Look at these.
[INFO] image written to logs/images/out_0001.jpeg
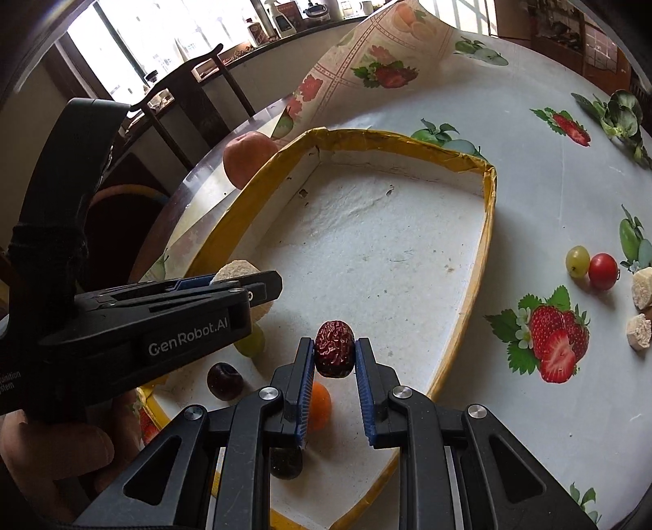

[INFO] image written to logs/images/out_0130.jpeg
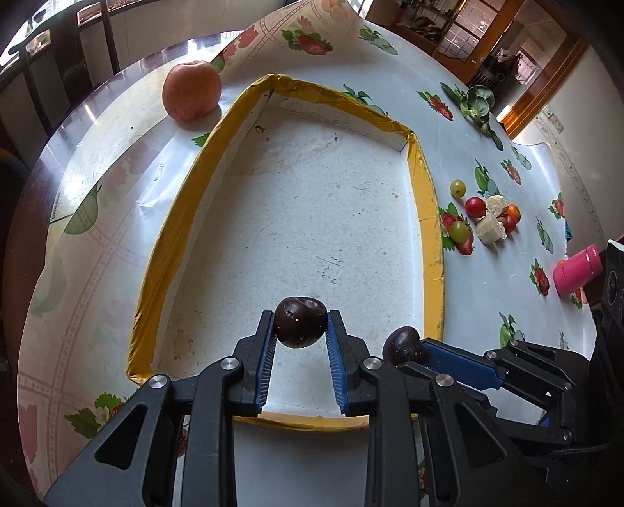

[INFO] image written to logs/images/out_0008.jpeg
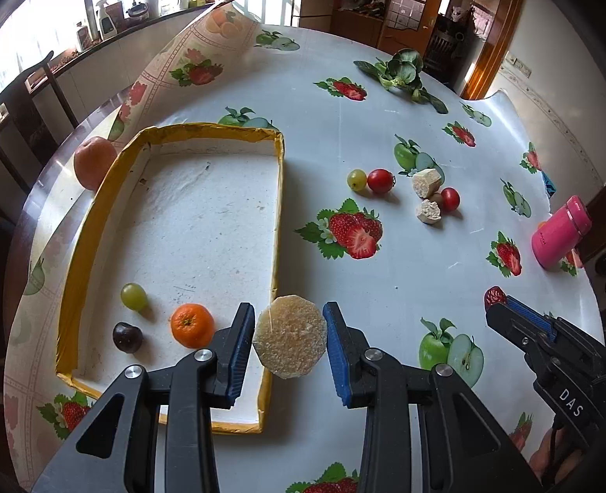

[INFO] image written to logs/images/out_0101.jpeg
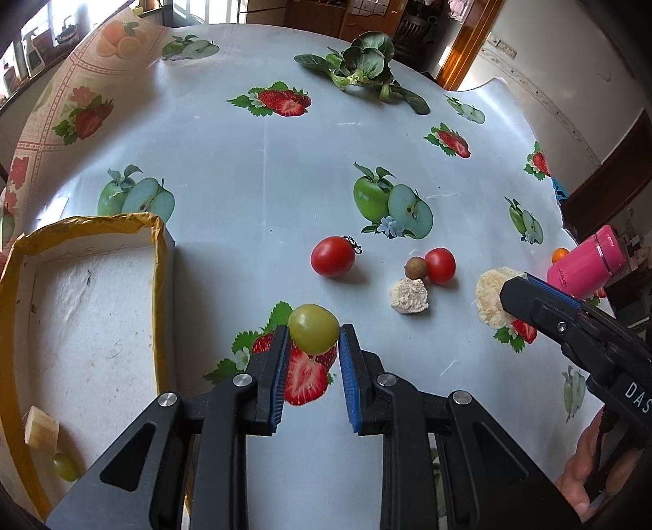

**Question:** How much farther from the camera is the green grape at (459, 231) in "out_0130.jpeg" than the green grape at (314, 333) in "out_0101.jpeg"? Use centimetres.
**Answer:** 11.0

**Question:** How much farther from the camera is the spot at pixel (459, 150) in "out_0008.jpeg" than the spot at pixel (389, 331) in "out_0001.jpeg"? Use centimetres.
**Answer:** 19.2

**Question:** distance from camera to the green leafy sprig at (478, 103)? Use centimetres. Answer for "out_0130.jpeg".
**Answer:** 35.5

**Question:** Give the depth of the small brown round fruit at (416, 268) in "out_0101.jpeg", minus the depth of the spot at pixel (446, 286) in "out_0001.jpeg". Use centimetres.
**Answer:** 3.4

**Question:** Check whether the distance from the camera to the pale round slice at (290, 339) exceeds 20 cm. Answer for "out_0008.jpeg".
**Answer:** No.

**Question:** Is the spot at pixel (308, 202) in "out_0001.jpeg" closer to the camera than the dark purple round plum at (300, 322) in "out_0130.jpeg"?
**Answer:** No.

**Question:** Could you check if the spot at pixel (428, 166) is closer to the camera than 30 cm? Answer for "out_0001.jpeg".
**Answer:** Yes.

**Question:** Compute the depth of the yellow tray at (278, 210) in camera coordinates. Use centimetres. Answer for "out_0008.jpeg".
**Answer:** 19.9

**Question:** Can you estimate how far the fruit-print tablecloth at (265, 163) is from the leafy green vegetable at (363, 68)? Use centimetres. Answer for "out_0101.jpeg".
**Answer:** 23.8

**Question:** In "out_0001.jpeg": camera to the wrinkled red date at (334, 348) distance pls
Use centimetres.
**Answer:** 11.1

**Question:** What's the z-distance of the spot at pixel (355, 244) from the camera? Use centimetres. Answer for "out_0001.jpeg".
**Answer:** 20.0

